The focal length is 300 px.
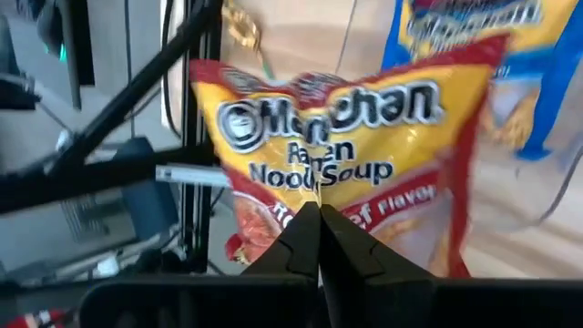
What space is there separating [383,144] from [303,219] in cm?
5.1

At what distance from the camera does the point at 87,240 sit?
5.176ft

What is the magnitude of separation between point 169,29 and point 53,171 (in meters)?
0.314

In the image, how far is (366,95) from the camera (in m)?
0.117

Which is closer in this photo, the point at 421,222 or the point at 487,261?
the point at 421,222

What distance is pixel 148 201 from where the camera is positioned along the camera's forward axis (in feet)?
5.116

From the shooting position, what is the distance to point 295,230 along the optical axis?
79mm

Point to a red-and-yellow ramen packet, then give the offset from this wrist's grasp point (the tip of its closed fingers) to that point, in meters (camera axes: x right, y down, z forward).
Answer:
(337, 164), offset (0.008, -0.019, 0.012)

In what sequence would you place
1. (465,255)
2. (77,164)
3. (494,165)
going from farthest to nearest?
1. (77,164)
2. (465,255)
3. (494,165)

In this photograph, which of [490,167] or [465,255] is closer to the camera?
[490,167]

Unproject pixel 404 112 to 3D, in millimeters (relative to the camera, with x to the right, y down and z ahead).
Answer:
(44, -21, 116)

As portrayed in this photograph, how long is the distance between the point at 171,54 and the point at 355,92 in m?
0.372

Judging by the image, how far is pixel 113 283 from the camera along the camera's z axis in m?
0.034

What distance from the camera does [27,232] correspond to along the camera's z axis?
1464 millimetres

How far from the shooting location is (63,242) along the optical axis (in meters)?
1.519

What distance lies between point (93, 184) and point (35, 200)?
6.1cm

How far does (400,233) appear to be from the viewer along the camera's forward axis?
0.407 ft

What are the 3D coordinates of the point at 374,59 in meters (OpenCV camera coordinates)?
(0.087, -0.111, 0.310)
